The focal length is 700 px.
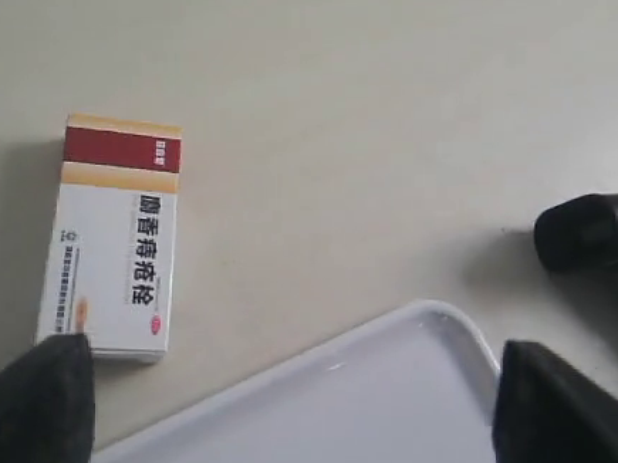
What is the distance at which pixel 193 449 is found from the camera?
0.34 metres

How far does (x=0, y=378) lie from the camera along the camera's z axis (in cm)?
9.8

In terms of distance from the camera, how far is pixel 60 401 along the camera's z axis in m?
0.10

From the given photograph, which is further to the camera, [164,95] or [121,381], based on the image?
[164,95]

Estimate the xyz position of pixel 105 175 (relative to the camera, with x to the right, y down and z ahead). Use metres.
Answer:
(-0.103, -0.028, 0.351)

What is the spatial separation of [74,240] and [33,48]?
0.448 ft

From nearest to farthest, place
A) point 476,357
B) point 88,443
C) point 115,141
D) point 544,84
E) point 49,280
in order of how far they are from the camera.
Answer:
1. point 88,443
2. point 49,280
3. point 115,141
4. point 476,357
5. point 544,84

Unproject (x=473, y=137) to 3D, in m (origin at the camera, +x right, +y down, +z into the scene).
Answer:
(0.108, -0.062, 0.460)

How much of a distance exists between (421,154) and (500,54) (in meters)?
0.11

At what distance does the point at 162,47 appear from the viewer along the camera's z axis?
42.4 cm

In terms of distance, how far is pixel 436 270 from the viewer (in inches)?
16.44

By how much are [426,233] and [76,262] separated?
205mm

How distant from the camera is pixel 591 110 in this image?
49.5 centimetres

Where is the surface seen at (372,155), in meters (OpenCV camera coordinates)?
(0.040, -0.048, 0.435)

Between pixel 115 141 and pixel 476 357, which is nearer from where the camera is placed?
pixel 115 141

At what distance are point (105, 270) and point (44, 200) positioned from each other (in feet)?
0.22

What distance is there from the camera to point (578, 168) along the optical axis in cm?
47.3

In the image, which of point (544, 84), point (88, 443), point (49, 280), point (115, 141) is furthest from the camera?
point (544, 84)

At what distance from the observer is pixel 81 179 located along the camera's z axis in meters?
0.35

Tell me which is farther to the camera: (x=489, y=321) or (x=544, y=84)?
(x=544, y=84)

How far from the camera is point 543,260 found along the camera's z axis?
1.431 feet

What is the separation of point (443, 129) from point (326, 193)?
0.10 meters

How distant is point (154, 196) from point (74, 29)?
0.13 meters
